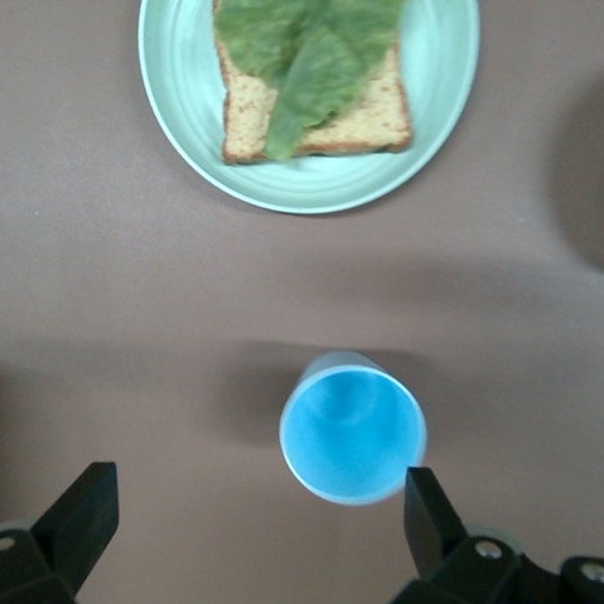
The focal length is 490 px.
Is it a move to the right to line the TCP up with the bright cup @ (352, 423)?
Yes
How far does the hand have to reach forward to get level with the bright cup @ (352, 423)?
17.6 cm
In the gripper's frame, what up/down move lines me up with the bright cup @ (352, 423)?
Down: 3.4 cm
